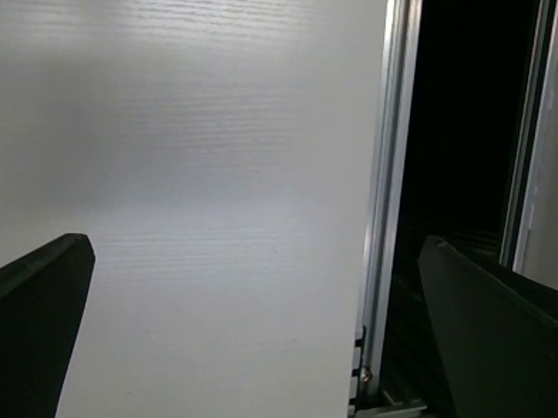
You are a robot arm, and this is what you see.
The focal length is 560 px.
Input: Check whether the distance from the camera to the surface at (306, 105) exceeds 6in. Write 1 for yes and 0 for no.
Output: 1
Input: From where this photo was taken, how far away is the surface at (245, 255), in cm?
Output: 40.0cm.
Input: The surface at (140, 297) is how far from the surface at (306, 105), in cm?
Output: 17.4cm.
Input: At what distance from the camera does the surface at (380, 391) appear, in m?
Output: 0.522m.
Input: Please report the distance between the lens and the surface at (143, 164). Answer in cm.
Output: 35.5cm.
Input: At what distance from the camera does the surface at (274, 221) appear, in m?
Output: 0.398m.
